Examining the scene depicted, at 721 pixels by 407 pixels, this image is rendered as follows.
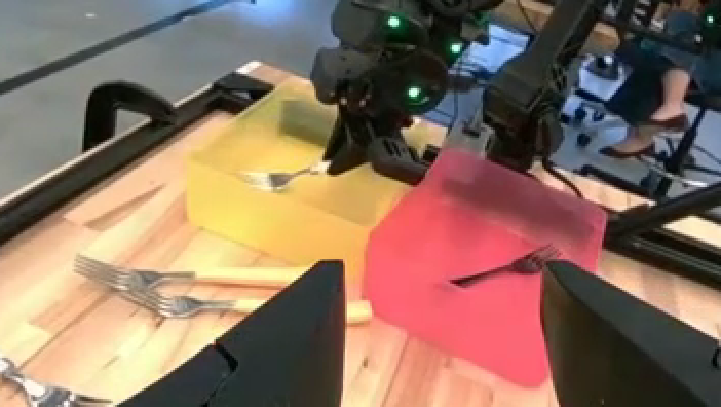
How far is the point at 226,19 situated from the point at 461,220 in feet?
10.308

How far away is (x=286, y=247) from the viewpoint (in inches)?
23.44

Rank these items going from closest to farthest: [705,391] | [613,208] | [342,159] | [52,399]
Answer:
[705,391] < [52,399] < [342,159] < [613,208]

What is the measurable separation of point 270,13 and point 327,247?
11.423 feet

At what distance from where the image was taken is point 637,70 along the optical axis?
2558 millimetres

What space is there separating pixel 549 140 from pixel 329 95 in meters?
0.276

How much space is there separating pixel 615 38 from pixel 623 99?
0.867m

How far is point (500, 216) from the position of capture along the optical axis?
750mm

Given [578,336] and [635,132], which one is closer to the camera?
[578,336]

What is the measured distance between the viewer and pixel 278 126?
0.790 meters

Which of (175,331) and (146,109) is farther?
(146,109)

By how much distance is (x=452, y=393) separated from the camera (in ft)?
1.684

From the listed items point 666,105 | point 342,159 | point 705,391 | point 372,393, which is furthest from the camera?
point 666,105

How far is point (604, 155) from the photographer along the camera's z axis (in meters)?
2.908

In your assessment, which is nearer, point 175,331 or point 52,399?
point 52,399

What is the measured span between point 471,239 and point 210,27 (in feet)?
9.811

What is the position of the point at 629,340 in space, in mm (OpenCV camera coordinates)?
(31, 16, 75)

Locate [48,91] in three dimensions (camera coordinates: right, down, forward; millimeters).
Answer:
(-1153, -415, 2470)

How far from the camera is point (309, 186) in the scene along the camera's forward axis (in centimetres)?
71.9

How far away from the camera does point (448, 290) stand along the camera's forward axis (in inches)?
20.75

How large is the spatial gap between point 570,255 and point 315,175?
0.291m

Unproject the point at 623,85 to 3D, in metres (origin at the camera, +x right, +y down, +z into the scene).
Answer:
(1.072, -0.481, 2.654)

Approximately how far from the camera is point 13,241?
53.7 cm
